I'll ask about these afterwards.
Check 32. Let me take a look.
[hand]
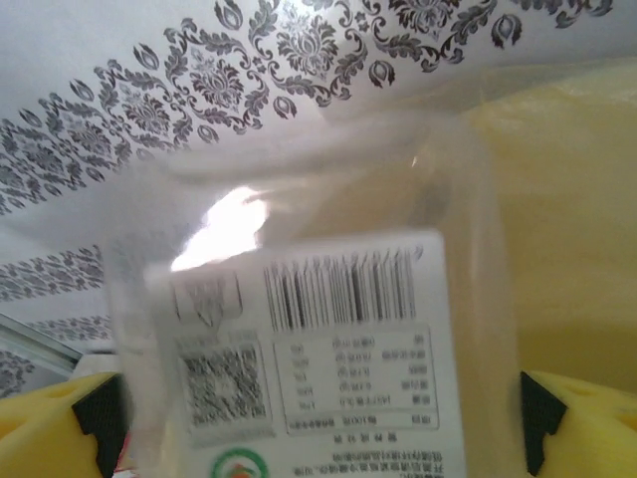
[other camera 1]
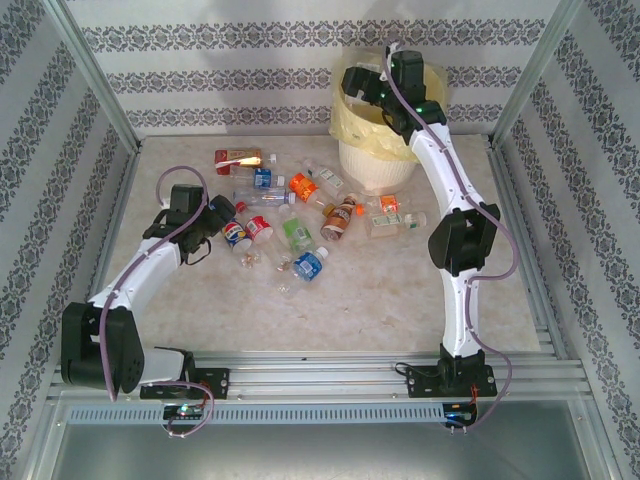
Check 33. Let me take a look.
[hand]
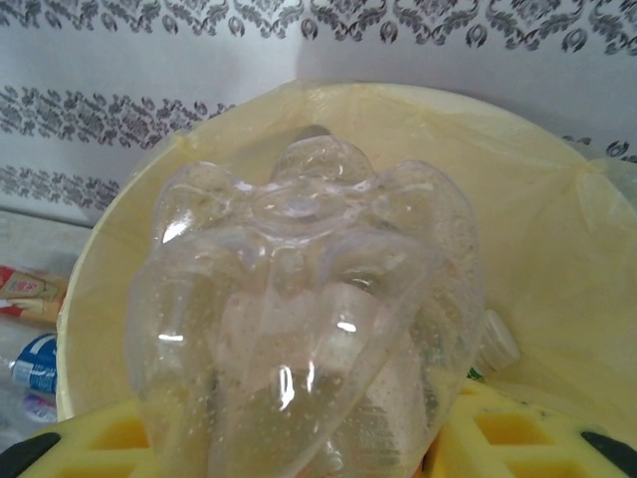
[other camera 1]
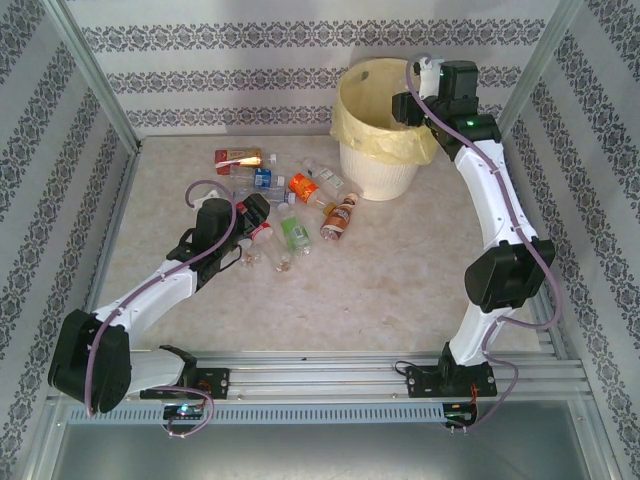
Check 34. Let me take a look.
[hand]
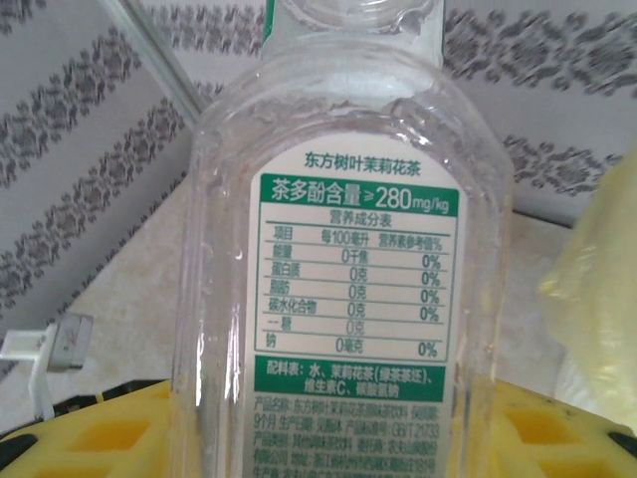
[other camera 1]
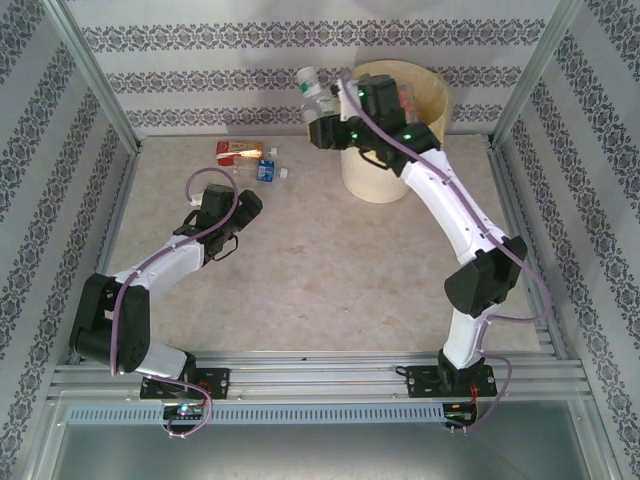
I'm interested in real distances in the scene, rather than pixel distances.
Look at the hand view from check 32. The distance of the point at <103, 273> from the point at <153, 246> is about 12.8 cm.
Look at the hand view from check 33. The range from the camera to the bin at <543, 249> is 22.3 cm.
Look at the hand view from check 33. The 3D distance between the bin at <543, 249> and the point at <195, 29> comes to 30.4 cm.
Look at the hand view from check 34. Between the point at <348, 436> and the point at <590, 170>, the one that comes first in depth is the point at <348, 436>.
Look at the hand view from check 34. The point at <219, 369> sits 6.3 cm from the camera.
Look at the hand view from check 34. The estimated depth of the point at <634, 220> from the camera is 14.0 cm.
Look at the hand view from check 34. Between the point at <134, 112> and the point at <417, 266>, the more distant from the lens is the point at <134, 112>.
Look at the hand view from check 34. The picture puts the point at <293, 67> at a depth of 8.1 cm.
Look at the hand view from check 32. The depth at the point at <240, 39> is 20.1 cm.
